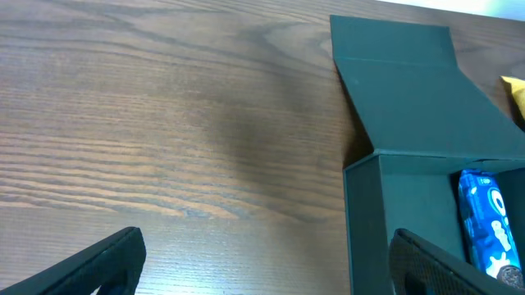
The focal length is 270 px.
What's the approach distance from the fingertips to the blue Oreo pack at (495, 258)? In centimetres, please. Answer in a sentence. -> The gripper's remaining advance to be level with the blue Oreo pack at (495, 258) is 13.4 centimetres.
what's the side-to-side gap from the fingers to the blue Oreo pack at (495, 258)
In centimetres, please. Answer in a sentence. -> I need to move sideways to line up with the blue Oreo pack at (495, 258), and the move is 25.0 centimetres to the right.
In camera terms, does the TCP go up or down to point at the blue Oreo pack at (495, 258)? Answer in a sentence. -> For pointing at the blue Oreo pack at (495, 258), the required shift in the wrist image is down.
